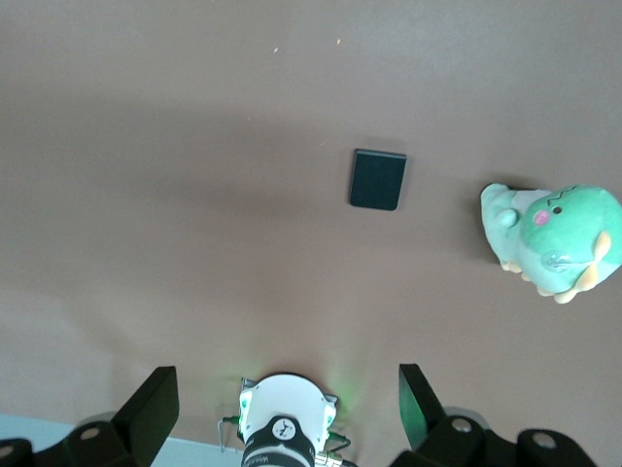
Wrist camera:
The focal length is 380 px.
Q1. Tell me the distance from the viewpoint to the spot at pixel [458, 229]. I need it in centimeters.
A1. Maybe 57.6 cm.

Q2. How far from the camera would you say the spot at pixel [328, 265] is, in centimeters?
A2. I'd estimate 61.7 cm.

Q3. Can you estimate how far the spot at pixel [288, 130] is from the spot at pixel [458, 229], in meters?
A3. Looks like 0.296 m.

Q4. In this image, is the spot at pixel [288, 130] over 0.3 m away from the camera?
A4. yes

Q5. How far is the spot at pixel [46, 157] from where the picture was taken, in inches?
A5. That's 22.8 in.

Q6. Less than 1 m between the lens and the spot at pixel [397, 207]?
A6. yes

